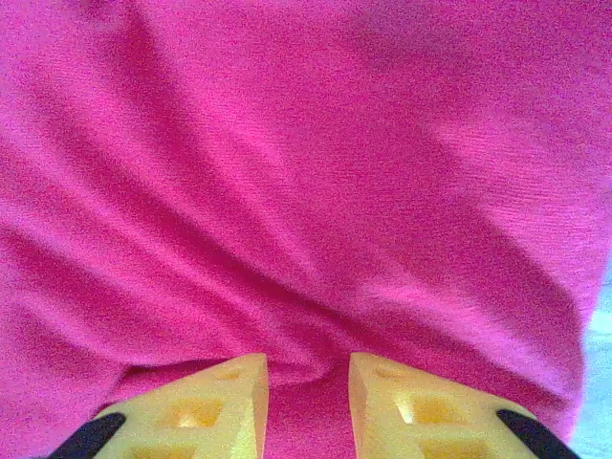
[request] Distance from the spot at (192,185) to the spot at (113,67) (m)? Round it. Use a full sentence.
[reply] Taking depth into account, the spot at (113,67) and the spot at (192,185) are 0.04 meters apart.
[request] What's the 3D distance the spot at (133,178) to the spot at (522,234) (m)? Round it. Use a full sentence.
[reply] The segment joining the spot at (133,178) and the spot at (522,234) has a length of 0.10 meters.
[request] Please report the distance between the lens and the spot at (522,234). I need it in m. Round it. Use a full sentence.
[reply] The camera sees the spot at (522,234) at a depth of 0.09 meters.
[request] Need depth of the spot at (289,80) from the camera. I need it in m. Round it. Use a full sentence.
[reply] The distance from the camera to the spot at (289,80) comes out to 0.09 meters.
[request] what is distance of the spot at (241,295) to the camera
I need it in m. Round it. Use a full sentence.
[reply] From where the picture was taken, the spot at (241,295) is about 0.11 meters away.
